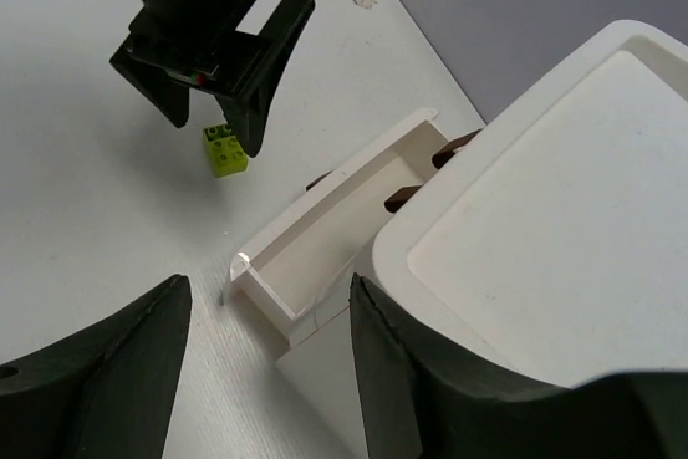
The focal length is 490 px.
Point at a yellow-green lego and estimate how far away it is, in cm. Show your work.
Position in the image: (228, 157)
Endpoints: (217, 126), (233, 173)
Size in pixels = sqrt((233 - 217)**2 + (173 - 126)**2) = 50 px
Actual size ~ 5.1 cm
Depth = focal length * actual size / size in pixels = 490 * 5.1 / 50 = 50.0 cm
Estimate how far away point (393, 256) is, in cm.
20.5
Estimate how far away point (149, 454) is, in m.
0.108
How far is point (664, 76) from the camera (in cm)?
30.3
